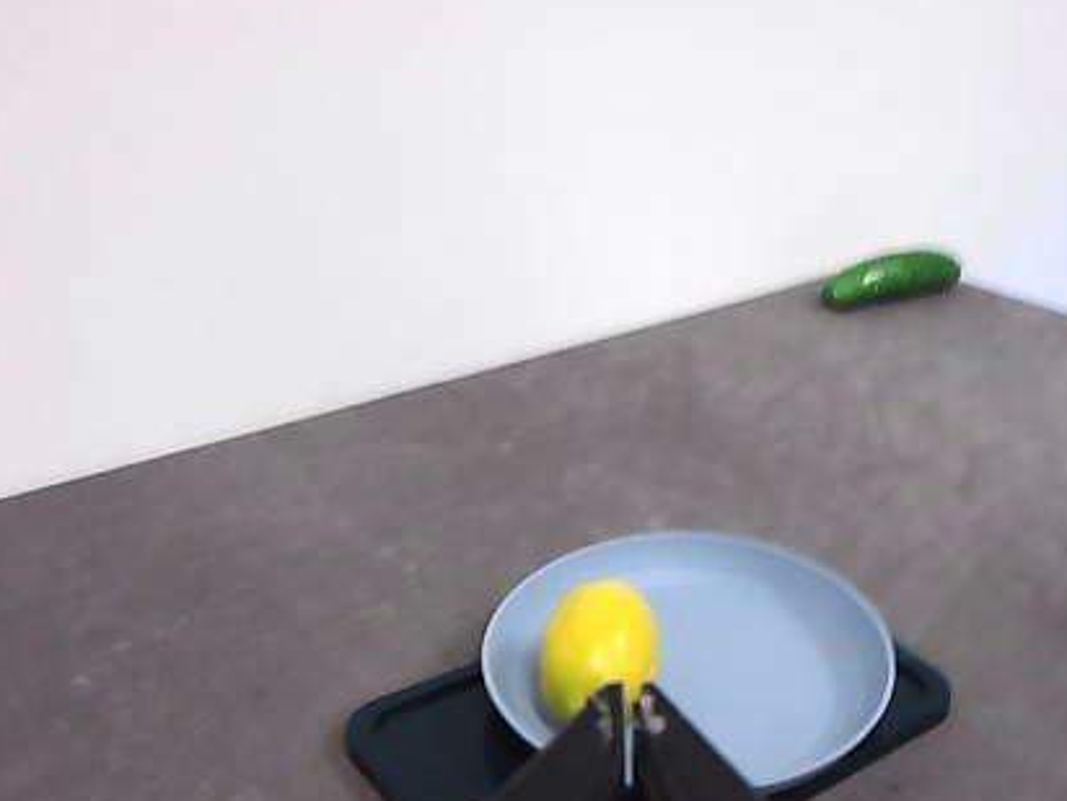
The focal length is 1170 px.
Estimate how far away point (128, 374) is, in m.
0.756
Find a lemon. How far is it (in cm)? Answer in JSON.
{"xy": [599, 641], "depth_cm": 53.9}
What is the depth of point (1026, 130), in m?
1.203
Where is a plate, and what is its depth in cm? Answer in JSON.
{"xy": [778, 654], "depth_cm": 61.4}
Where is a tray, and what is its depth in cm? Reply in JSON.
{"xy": [433, 745], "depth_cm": 54.7}
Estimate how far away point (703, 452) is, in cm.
81.8
